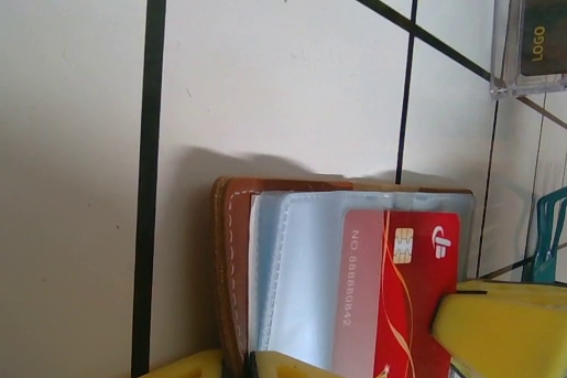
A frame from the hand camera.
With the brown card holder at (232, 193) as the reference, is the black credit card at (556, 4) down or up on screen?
up
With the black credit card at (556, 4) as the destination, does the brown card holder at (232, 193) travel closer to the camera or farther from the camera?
farther
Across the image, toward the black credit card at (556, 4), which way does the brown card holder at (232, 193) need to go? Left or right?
right
